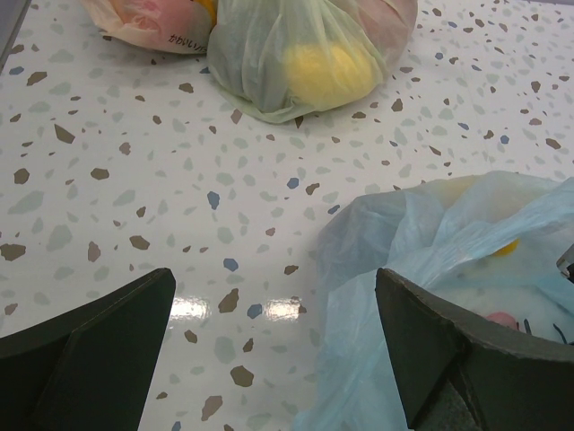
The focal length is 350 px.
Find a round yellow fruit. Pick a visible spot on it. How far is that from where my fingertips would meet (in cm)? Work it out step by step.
Where the fingertips would meet: pixel (273, 276), depth ≈ 14.8 cm
Round yellow fruit: pixel (329, 76), depth ≈ 35.3 cm
Forward = object depth - fingertip depth = 35.3 - 14.8 = 20.5 cm
Right of the fingertips ≈ 4.5 cm
Down from the fingertips ≈ -16.8 cm
Total distance = √(forward² + right² + down²) = √(20.5² + 4.5² + (-16.8)²) = 26.9 cm
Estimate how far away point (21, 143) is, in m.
0.37
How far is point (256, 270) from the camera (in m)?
0.34
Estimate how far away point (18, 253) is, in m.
0.32
